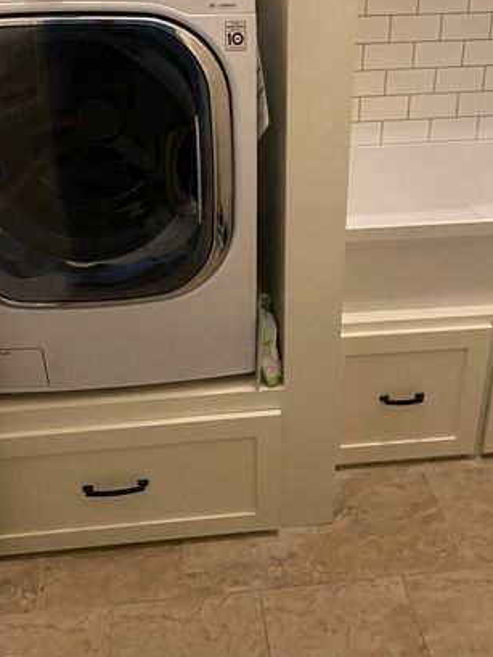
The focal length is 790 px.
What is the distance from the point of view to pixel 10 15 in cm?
136

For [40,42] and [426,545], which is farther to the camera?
[426,545]

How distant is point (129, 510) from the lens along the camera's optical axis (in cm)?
190

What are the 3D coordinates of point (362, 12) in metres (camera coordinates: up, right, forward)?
(0.94, 0.34, 2.27)

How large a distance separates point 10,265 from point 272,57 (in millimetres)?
688

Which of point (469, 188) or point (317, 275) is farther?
point (469, 188)

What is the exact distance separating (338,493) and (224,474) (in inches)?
14.7

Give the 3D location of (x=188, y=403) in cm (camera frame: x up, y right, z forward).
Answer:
(-16, -13, 177)

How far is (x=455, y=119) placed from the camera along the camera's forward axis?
97.4 inches

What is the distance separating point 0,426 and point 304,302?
2.32ft

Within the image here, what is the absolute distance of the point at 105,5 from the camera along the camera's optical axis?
1.36 metres

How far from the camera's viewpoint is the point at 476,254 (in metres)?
1.95

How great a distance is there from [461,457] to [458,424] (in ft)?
0.41

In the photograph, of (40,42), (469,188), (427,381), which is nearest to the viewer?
(40,42)

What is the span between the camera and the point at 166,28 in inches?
55.0

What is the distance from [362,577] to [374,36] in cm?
152

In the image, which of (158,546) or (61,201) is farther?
(158,546)

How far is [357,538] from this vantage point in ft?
6.44

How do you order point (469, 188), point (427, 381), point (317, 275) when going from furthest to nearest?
point (469, 188) > point (427, 381) > point (317, 275)

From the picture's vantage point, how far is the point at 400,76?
7.82ft

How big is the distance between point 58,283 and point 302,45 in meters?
0.69

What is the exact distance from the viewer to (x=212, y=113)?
1476 millimetres

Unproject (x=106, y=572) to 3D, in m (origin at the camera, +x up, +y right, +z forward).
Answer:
(-0.56, -0.32, 1.89)
